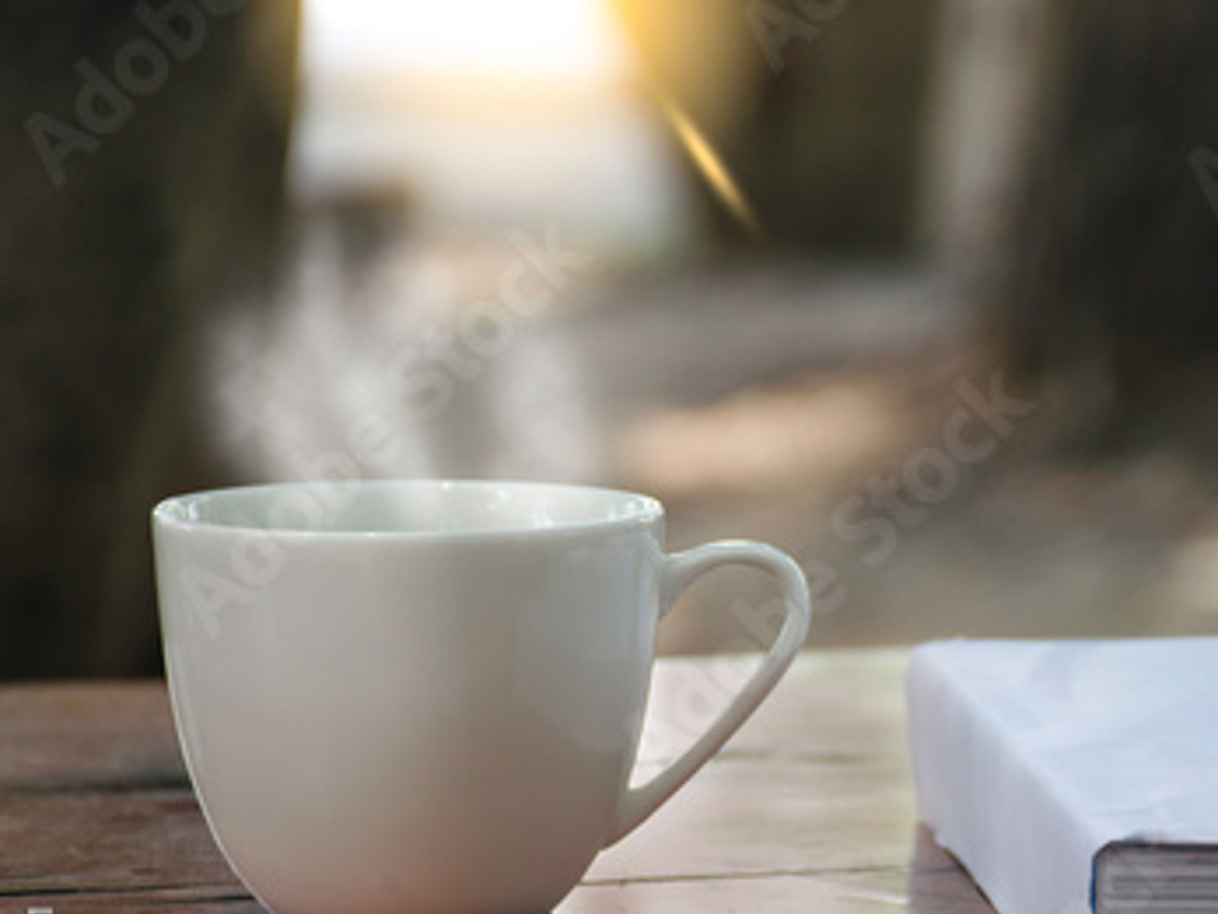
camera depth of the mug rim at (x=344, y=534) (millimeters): 531
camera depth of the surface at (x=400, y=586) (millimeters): 529
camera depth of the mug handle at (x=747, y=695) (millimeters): 574
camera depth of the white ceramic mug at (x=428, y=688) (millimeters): 533
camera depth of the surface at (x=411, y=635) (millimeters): 531
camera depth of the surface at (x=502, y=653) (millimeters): 535
